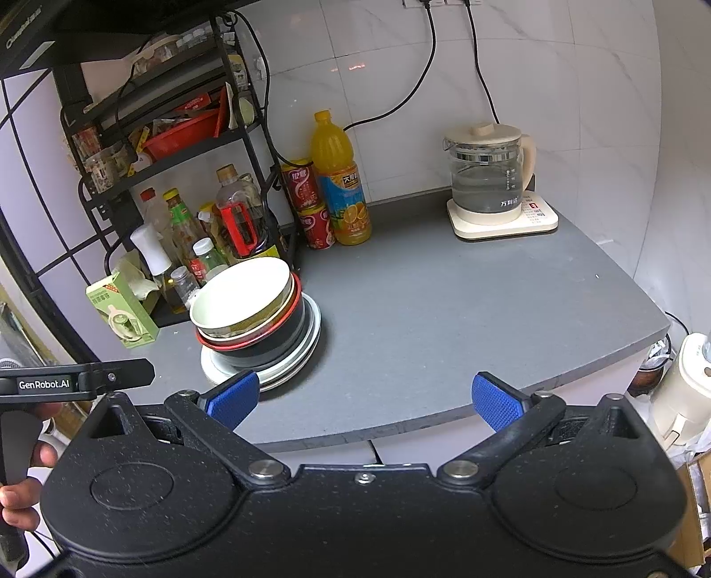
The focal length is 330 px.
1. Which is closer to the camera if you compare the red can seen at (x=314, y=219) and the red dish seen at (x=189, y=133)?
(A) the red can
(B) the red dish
B
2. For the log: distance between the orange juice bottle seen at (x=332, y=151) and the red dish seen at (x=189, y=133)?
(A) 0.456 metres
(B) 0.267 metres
B
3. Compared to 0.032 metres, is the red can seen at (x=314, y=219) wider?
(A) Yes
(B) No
A
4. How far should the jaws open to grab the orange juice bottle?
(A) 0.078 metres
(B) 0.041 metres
A
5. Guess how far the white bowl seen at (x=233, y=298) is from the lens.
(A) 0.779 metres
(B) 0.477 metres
B
